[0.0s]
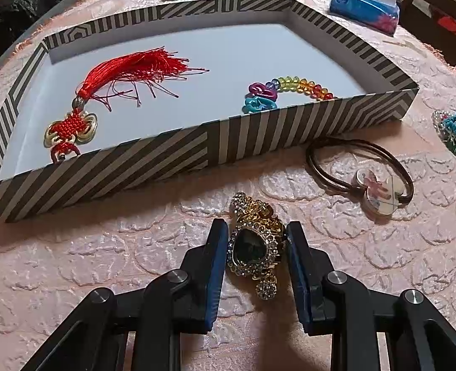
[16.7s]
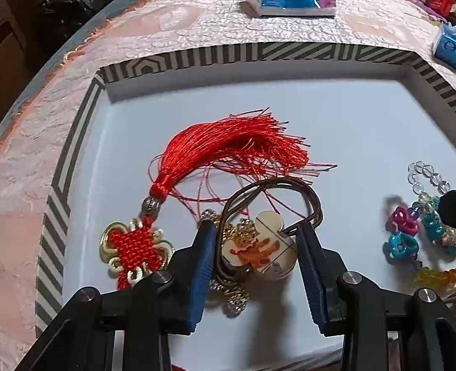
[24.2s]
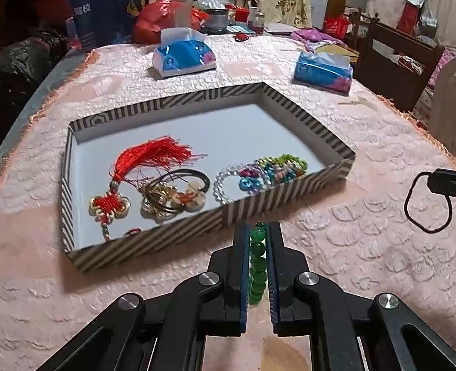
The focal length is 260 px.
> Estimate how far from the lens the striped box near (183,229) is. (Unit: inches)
It's roughly 8.8 inches from the lens.
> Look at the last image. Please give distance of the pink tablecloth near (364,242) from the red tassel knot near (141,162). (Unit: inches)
About 10.9 inches.
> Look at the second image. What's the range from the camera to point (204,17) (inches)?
13.0 inches or so.
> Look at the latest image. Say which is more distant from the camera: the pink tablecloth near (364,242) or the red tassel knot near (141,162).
I think the red tassel knot.
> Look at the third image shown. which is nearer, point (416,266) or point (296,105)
It's point (416,266).
